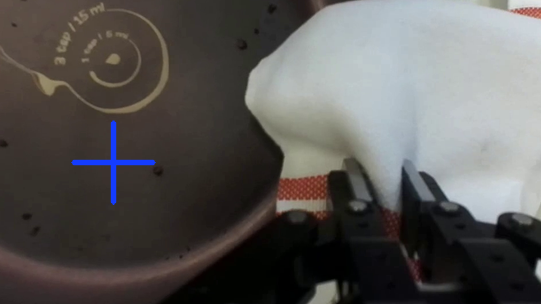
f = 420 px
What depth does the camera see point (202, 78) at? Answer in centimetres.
23.2 centimetres.
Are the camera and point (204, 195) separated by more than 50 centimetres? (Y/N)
N.
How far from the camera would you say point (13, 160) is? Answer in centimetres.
22.8 centimetres.
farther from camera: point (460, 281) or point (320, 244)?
Point (320, 244).
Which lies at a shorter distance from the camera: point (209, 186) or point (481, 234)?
Point (481, 234).
